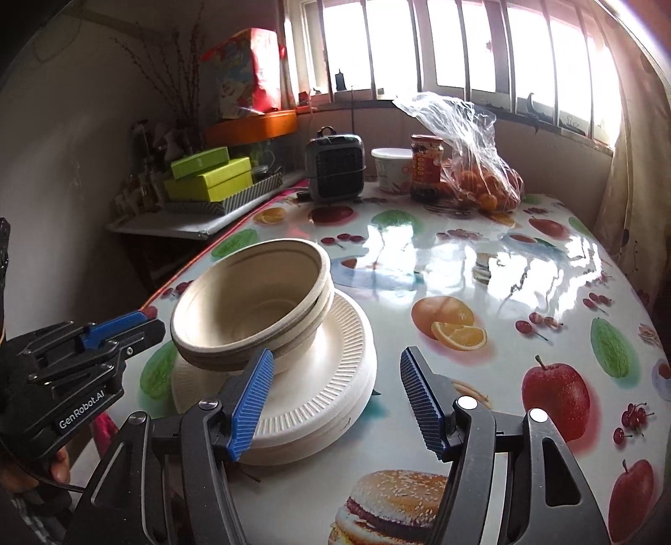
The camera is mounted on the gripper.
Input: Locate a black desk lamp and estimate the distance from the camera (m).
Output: I don't see the black desk lamp anywhere in the frame.
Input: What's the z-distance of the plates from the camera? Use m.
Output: By my estimate, the plates are 0.181 m from the camera.
